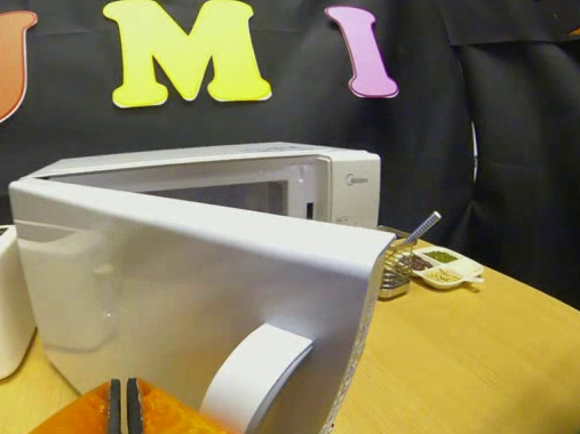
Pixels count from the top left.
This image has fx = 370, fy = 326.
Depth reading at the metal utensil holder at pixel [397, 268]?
I'd estimate 574 millimeters.
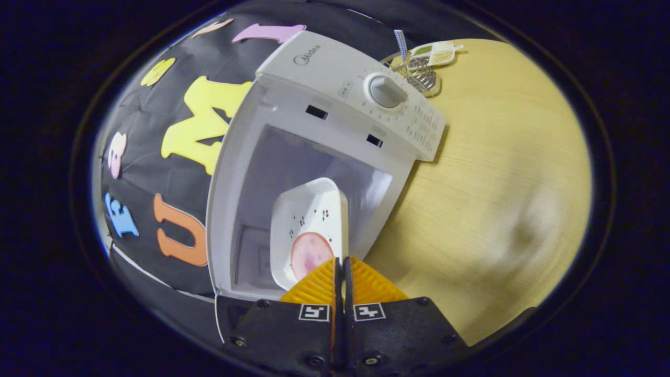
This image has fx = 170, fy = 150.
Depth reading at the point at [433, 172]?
I'd estimate 225 millimeters.
